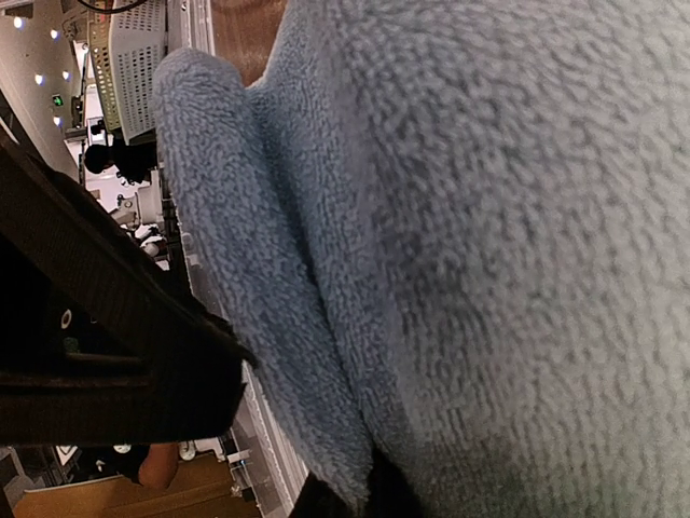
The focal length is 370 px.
<question>does pixel column 322, row 494 exceed 0.04 meters in distance from the camera
True or false?</question>
<answer>True.</answer>
<question>Pixel column 409, row 414 — depth? Round it.</question>
<answer>About 0.06 meters.</answer>
<question>In this picture, how far from the camera is pixel column 477, row 220? Round it.</question>
<answer>About 0.04 meters.</answer>
<question>Quick one: depth of pixel column 119, row 126? Round it.</question>
<answer>About 0.69 meters.</answer>
<question>What's the z-distance of pixel column 362, row 368 from the camera? Round it.</question>
<answer>About 0.07 meters.</answer>
